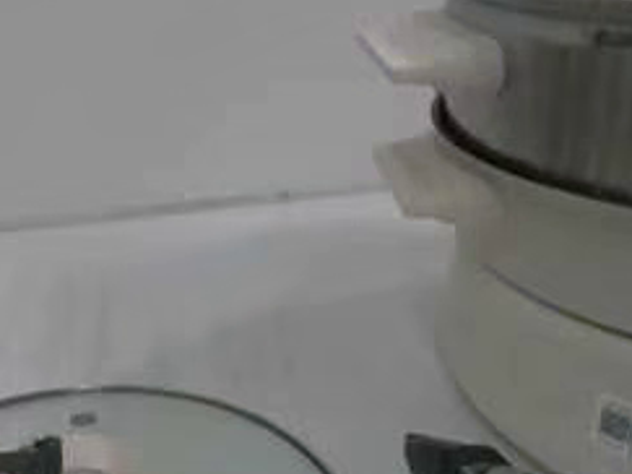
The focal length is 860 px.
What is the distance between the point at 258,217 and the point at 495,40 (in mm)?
375

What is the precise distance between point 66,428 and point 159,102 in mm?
329

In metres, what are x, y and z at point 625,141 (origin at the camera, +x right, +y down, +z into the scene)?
(0.107, -0.033, 0.321)

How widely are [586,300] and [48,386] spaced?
0.304 m

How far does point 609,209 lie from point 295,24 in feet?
1.341

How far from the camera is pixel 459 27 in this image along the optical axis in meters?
0.380

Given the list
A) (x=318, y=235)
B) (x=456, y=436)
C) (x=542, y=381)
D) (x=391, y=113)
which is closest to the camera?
(x=542, y=381)

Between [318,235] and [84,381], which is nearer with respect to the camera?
[84,381]

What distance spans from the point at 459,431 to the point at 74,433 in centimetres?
19.7

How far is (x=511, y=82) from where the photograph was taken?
35.2cm

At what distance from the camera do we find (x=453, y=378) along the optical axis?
0.490 metres

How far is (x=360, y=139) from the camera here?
2.401 feet

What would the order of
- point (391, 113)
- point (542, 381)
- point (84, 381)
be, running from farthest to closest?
point (391, 113)
point (84, 381)
point (542, 381)

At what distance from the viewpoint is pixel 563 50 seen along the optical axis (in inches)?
12.94

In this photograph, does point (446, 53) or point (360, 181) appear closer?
point (446, 53)

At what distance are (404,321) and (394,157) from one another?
6.04 inches

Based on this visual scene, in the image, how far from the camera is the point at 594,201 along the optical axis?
1.080 ft

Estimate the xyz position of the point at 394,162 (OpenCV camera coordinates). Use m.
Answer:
(0.036, -0.035, 0.423)

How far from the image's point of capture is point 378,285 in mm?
593

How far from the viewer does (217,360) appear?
0.514m

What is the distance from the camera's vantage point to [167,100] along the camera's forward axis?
69.2cm

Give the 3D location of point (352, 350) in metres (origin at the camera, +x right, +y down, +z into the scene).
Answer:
(0.020, 0.067, 0.519)

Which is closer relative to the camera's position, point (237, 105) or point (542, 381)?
point (542, 381)
